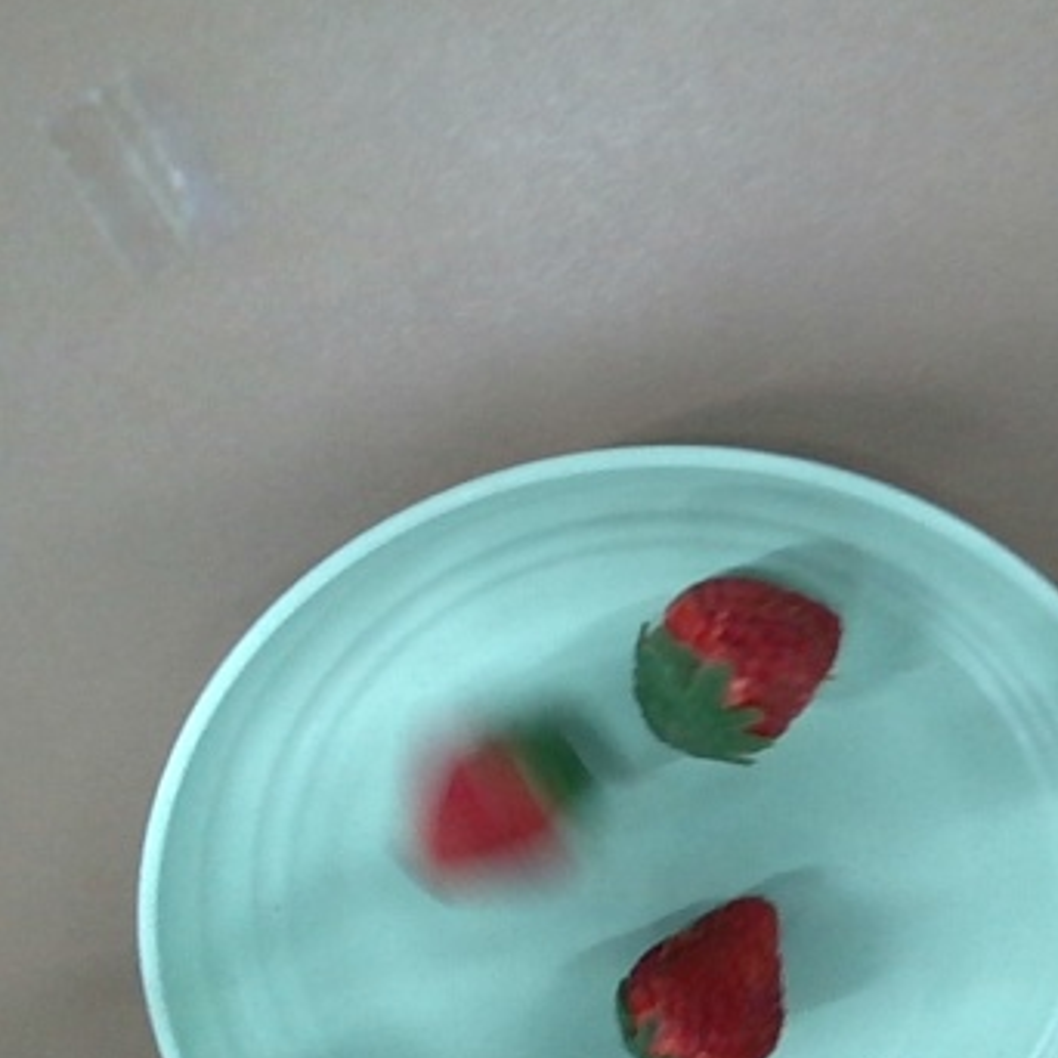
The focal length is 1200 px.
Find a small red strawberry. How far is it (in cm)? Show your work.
Pixel: (499, 796)
Edges: (420, 817), (593, 784)
Span in the image = sqrt((593 - 420)^2 + (817 - 784)^2) = 176 px
True span: about 3.3 cm
Distance from the camera = focal length * true span / span in the image = 1200 * 3.3 / 176 = 22.5 cm
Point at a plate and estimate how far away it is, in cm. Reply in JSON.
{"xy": [969, 836], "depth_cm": 23.8}
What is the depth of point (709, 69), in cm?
20.0
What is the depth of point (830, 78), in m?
0.20
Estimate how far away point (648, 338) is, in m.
0.21
